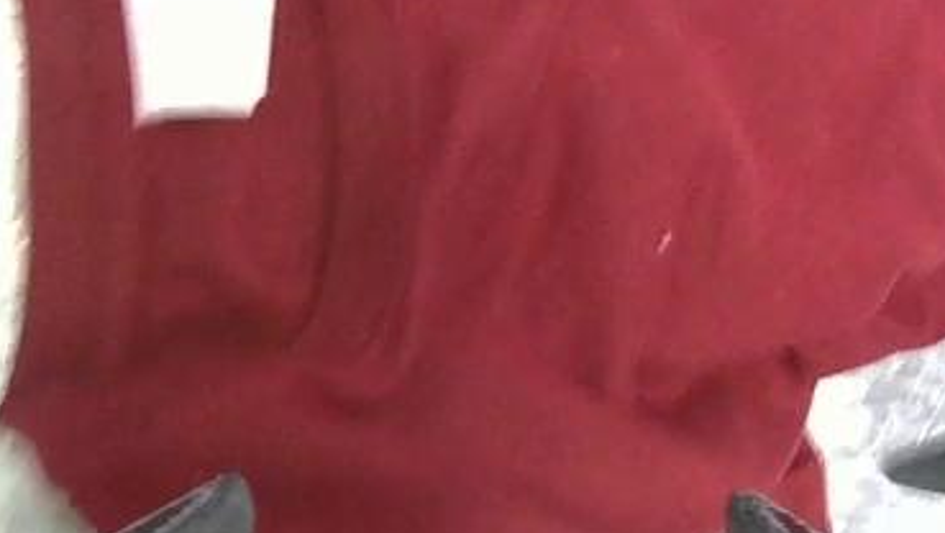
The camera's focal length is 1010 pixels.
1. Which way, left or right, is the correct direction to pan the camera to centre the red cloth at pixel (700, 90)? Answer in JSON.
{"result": "right"}
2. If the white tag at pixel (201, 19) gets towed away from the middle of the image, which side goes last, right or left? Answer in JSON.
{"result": "right"}
